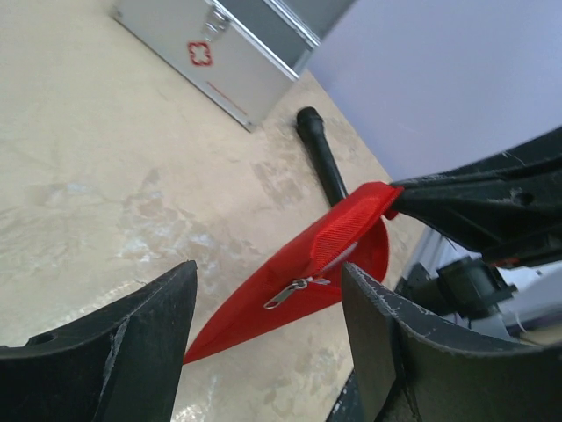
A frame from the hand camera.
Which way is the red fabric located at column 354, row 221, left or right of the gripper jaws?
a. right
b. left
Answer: a.
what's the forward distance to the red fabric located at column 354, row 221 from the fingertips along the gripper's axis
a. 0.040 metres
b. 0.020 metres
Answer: a.
